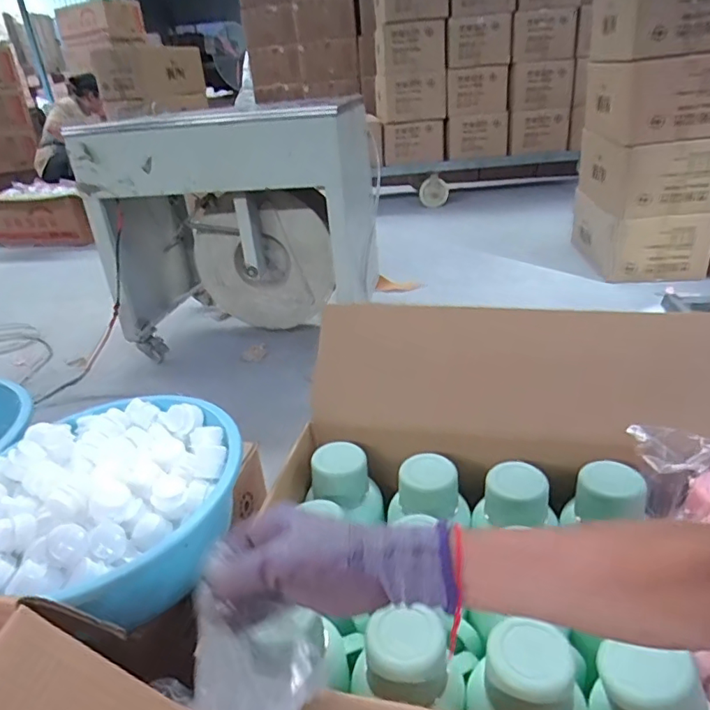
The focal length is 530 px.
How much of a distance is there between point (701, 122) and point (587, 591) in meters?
1.910

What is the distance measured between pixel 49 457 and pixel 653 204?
2.008 metres

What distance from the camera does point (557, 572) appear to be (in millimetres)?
339

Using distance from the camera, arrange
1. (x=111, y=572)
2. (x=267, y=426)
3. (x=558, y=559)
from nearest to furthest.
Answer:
(x=558, y=559) → (x=111, y=572) → (x=267, y=426)

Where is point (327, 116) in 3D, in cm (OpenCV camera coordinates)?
(-6.6, -56.2, 123.7)

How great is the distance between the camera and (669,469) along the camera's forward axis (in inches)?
27.82

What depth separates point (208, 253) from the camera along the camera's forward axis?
64.91 inches

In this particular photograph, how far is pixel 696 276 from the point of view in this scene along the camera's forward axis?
203.4 cm

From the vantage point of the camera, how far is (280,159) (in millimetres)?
1399

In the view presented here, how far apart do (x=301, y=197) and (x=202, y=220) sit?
0.344m

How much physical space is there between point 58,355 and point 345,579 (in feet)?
5.981

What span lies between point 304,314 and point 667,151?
4.397 feet

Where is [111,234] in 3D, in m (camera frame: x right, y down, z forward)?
(-0.716, -0.354, 1.553)

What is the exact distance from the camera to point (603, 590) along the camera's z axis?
1.099 feet

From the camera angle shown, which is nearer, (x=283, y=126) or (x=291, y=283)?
(x=283, y=126)

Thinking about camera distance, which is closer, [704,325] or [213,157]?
[704,325]

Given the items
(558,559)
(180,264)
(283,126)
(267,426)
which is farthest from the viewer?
(180,264)

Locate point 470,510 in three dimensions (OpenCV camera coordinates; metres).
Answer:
(0.174, 0.236, 0.810)

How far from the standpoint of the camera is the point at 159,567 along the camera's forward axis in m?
0.593

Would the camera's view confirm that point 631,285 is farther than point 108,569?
Yes

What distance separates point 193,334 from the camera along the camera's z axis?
1999mm

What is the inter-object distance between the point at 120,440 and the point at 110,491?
0.127 meters

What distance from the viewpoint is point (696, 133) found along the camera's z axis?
1.711 metres
